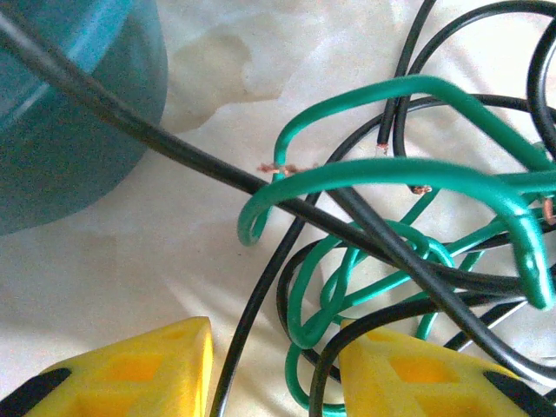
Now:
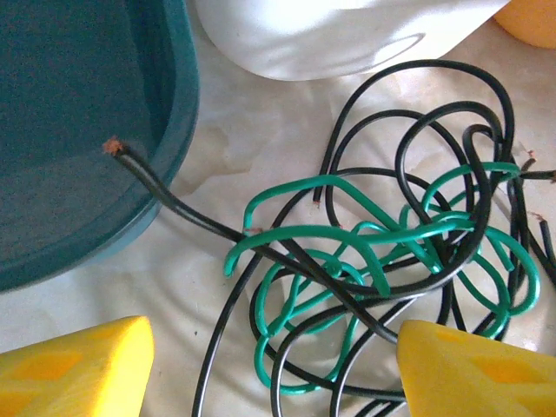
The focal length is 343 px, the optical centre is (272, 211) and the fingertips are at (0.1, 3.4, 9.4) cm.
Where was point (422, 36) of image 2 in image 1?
out of view
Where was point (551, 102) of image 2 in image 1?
out of view
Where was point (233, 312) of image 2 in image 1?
[265, 298]
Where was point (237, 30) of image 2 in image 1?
out of view
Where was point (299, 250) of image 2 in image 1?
[364, 207]
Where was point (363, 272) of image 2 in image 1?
[455, 247]
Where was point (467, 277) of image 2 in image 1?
out of view
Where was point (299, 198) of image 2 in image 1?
[356, 140]
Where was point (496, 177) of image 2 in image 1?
out of view
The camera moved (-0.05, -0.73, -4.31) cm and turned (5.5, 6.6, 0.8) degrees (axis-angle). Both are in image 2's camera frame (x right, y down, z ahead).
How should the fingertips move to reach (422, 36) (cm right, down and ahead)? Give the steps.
In image 1: out of view, so can't triangulate
Depth by eye ≈ 15.4 cm
Right of the camera ≈ 6.8 cm
Down from the camera ≈ -8.0 cm
Offset = (right, down, depth) - fingertips = (6.8, -8.0, 15.4) - (0.1, 3.4, 9.4) = (6.7, -11.4, 6.0) cm
Between the fingers? no
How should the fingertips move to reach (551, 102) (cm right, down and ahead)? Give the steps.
In image 1: out of view, so can't triangulate
Depth by eye ≈ 19.7 cm
Right of the camera ≈ 16.3 cm
Down from the camera ≈ -6.3 cm
Offset = (right, down, depth) - fingertips = (16.3, -6.3, 19.7) - (0.1, 3.4, 9.4) = (16.2, -9.7, 10.3) cm
Between the fingers? no
